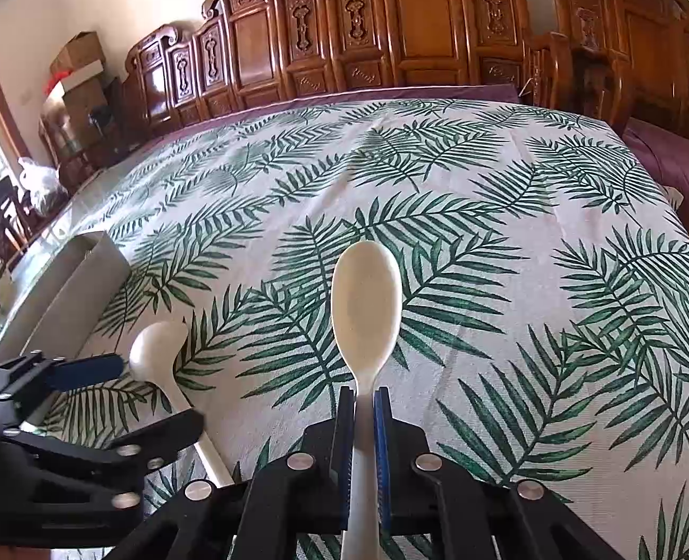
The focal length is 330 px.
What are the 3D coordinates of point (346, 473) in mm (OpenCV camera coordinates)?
(0, 49, 73)

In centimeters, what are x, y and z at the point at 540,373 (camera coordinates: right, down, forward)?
(9.8, 4.5, 13.8)

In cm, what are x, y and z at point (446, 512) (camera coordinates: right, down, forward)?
(2.1, 4.9, 5.4)

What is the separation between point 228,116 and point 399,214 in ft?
4.297

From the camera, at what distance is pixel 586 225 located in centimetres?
20.4

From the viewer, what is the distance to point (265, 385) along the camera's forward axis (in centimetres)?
17.0

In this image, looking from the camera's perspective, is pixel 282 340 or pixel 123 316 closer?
pixel 282 340

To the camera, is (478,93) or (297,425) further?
(478,93)

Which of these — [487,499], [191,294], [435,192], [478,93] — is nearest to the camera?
[487,499]

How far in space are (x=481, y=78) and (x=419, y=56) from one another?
0.220 m

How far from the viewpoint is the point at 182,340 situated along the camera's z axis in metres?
0.197

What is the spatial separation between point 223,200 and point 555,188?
0.340 meters

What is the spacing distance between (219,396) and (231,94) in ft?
4.870

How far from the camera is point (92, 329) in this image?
247 mm

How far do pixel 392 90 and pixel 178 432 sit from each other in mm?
1100

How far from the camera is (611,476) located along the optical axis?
9.0 cm

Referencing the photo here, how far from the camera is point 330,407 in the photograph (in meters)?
0.153

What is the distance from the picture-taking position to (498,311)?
17.0 cm

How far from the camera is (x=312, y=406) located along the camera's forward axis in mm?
155

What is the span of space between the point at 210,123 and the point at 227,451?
1.457 m

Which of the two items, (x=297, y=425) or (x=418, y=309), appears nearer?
(x=297, y=425)

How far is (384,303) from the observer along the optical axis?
0.143 m

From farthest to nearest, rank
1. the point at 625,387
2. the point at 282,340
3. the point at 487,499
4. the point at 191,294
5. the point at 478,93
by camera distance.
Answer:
the point at 478,93
the point at 191,294
the point at 282,340
the point at 625,387
the point at 487,499
